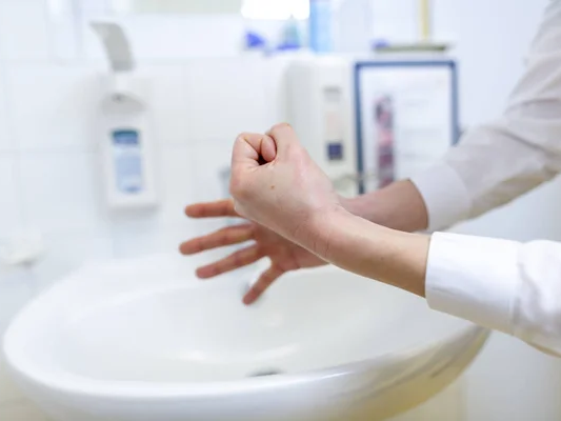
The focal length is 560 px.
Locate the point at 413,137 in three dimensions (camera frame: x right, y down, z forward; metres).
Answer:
(0.23, -0.13, 0.98)

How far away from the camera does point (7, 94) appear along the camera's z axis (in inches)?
33.4

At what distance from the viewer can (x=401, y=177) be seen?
0.99m

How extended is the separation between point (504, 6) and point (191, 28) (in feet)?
1.99

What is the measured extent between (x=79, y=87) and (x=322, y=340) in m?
0.54

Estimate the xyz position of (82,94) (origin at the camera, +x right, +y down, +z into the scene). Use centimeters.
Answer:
(-31, -18, 87)

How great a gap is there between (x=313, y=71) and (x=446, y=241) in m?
0.52

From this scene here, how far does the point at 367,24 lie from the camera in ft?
3.34

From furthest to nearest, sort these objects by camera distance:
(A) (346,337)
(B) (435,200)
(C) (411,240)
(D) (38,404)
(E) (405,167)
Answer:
(E) (405,167), (A) (346,337), (B) (435,200), (D) (38,404), (C) (411,240)

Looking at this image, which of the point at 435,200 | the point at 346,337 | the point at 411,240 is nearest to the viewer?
the point at 411,240

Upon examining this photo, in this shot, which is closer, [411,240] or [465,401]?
[411,240]

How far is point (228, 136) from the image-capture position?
938 millimetres

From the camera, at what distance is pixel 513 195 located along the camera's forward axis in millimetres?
713

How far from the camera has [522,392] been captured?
1.13 metres

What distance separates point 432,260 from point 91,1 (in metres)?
0.74

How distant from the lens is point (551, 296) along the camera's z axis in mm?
388

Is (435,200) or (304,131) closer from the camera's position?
(435,200)

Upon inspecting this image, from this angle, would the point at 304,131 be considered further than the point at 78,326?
Yes

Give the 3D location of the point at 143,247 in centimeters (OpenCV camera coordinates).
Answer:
(-23, 6, 93)

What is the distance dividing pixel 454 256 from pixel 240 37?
0.65 meters

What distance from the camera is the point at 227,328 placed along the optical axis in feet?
2.78

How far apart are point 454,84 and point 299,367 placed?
563 mm

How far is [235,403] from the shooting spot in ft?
1.52
